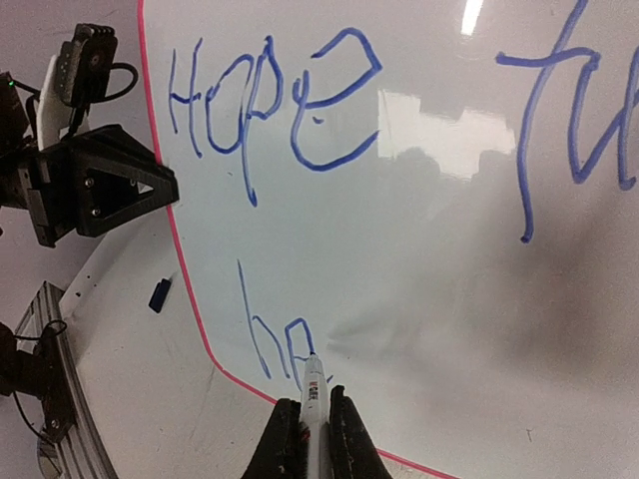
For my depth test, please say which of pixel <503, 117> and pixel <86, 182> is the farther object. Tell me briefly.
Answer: Out of pixel <503, 117> and pixel <86, 182>, the one further from the camera is pixel <86, 182>.
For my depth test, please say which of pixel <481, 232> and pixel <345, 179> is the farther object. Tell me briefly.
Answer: Out of pixel <481, 232> and pixel <345, 179>, the one further from the camera is pixel <345, 179>.
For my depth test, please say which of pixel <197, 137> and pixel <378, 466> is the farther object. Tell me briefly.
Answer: Out of pixel <197, 137> and pixel <378, 466>, the one further from the camera is pixel <197, 137>.
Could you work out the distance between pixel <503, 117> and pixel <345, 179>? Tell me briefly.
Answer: distance from pixel <503, 117> to pixel <345, 179> is roughly 6.2 cm
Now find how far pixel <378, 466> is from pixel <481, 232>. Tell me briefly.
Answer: The distance of pixel <481, 232> from pixel <378, 466> is about 8.1 cm.
